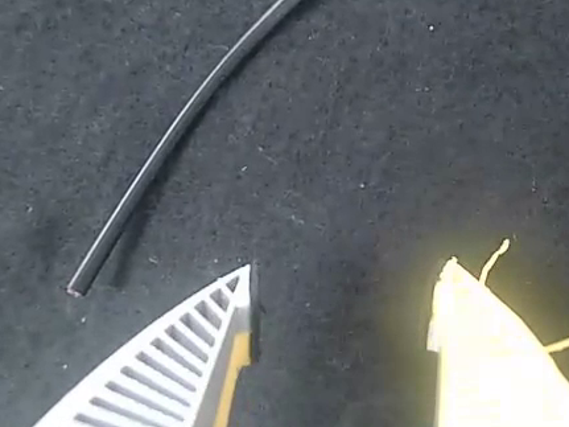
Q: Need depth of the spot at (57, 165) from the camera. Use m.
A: Estimated at 0.170 m.
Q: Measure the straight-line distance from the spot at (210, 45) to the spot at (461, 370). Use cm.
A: Straight line: 11.7 cm.
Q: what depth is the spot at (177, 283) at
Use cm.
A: Roughly 16.1 cm.
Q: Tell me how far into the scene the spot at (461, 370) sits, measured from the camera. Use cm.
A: 9.4 cm from the camera.
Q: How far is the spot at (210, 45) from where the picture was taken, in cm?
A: It's about 17.1 cm away.
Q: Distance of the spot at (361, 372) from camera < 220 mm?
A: yes
